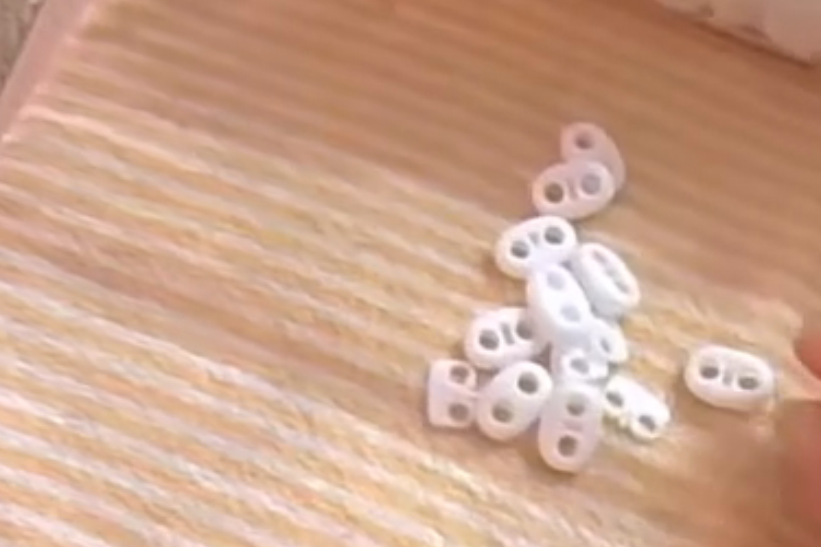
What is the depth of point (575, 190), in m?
0.33
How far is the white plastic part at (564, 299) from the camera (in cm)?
32.1
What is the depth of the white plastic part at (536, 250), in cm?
32.9
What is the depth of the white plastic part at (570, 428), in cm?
31.2
